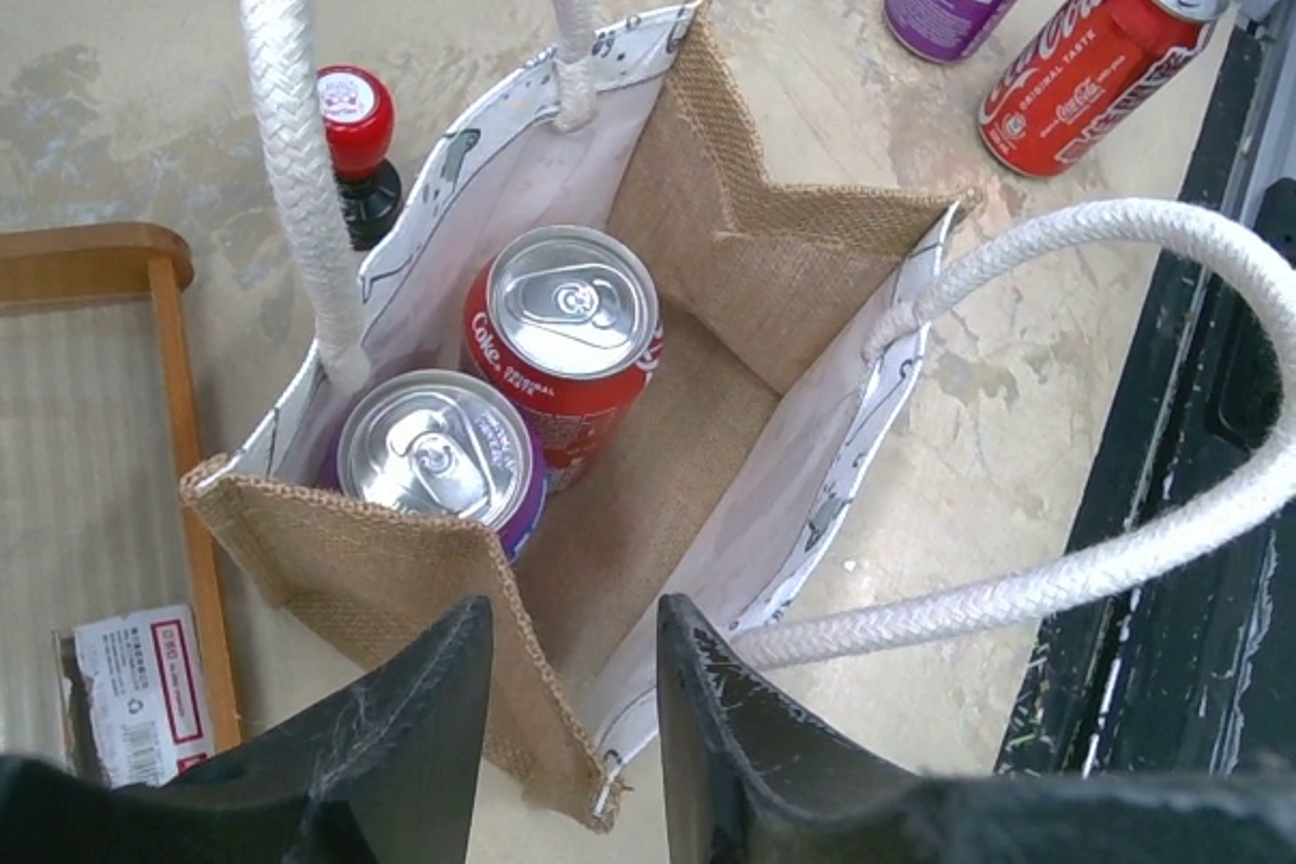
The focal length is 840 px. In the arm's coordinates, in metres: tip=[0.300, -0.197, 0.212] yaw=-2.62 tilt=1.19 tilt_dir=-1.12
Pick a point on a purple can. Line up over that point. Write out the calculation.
Purple can: at (434, 444)
Spot straight below the gripper: (546, 653)
Offset right in the image ≈ -0.030 m
Offset up in the image ≈ 0.062 m
Image right, in the arm's axes = (cos(yaw), sin(yaw)) = (cos(-2.62), sin(-2.62)) = (-0.867, -0.498)
Image up, in the arm's axes = (-sin(yaw), cos(yaw)) = (0.498, -0.867)
Move = offset right * image right + offset up * image up = -0.030 * (-0.867, -0.498) + 0.062 * (0.498, -0.867) = (0.057, -0.039) m
Goal = tip + move = (0.300, -0.197) + (0.057, -0.039) = (0.357, -0.236) m
Distance to move = sqrt(0.057^2 + (-0.039)^2) = 0.069 m
Lined up already (within 0.02 m)? 0.069 >= 0.02, so no
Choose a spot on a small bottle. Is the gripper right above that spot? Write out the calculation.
Small bottle: at (359, 108)
Spot straight below the gripper: (546, 653)
Offset right in the image ≈ -0.070 m
Offset up in the image ≈ 0.210 m
Image right, in the arm's axes = (cos(yaw), sin(yaw)) = (cos(-2.62), sin(-2.62)) = (-0.867, -0.498)
Image up, in the arm's axes = (-sin(yaw), cos(yaw)) = (0.498, -0.867)
Move = offset right * image right + offset up * image up = -0.070 * (-0.867, -0.498) + 0.210 * (0.498, -0.867) = (0.165, -0.147) m
Goal = tip + move = (0.300, -0.197) + (0.165, -0.147) = (0.465, -0.344) m
Distance to move = sqrt(0.165^2 + (-0.147)^2) = 0.221 m
Lined up (within 0.02 m)? 0.221 >= 0.02, so no
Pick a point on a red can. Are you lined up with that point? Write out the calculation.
Red can: at (1140, 18)
Spot straight below the gripper: (546, 653)
Offset right in the image ≈ 0.271 m
Offset up in the image ≈ 0.301 m
Image right, in the arm's axes = (cos(yaw), sin(yaw)) = (cos(-2.62), sin(-2.62)) = (-0.867, -0.498)
Image up, in the arm's axes = (-sin(yaw), cos(yaw)) = (0.498, -0.867)
Move = offset right * image right + offset up * image up = 0.271 * (-0.867, -0.498) + 0.301 * (0.498, -0.867) = (-0.085, -0.396) m
Goal = tip + move = (0.300, -0.197) + (-0.085, -0.396) = (0.215, -0.593) m
Distance to move = sqrt((-0.085)^2 + (-0.396)^2) = 0.405 m
Lined up (within 0.02 m)? 0.405 >= 0.02, so no
